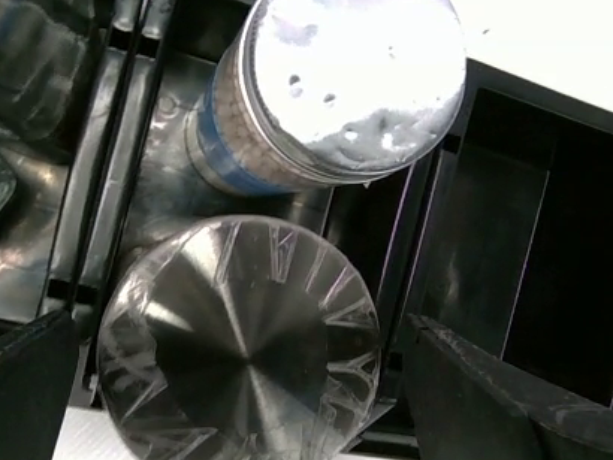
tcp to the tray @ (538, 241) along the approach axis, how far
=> 13.3 cm
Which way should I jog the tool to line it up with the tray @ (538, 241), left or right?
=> right
